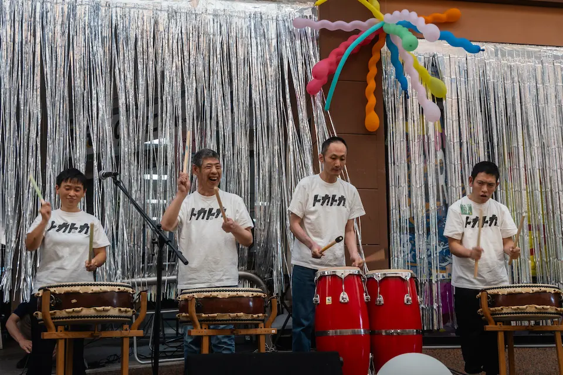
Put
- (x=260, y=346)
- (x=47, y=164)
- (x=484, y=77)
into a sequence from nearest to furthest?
(x=260, y=346) < (x=47, y=164) < (x=484, y=77)

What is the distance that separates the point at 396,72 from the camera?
195 inches

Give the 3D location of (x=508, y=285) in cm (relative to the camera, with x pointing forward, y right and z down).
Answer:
(363, 135, 58)

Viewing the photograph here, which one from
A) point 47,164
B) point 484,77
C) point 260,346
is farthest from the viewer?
point 484,77

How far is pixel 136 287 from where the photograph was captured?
444 cm

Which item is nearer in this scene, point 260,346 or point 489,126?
point 260,346

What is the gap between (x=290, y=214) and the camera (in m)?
4.10

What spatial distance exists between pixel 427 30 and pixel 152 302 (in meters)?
3.06

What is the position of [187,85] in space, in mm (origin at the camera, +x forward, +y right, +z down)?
(4734, -729, -792)

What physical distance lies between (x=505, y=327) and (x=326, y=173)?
142cm

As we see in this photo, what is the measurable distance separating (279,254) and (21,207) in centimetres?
188

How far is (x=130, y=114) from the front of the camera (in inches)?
181

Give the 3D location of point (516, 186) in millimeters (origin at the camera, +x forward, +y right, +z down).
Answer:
(5047, 1943, -12)

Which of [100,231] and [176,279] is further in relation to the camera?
[176,279]

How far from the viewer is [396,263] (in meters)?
4.82

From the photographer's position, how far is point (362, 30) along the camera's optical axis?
493 centimetres

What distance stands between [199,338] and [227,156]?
1.56 metres

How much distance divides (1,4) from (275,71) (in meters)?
2.11

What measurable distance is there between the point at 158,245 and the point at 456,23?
343cm

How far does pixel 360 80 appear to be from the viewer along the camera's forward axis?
16.4ft

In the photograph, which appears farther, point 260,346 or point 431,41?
point 431,41

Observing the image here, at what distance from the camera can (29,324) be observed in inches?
175

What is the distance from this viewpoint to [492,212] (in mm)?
4066
